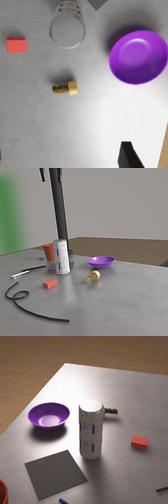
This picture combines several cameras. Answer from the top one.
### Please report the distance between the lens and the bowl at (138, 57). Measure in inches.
18.3

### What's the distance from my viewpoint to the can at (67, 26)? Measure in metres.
0.292

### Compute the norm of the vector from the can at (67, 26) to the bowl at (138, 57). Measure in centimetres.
22.1

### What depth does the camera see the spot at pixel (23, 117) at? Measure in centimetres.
52.9

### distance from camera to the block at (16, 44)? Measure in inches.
16.6

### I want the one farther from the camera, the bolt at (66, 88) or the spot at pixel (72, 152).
spot at pixel (72, 152)

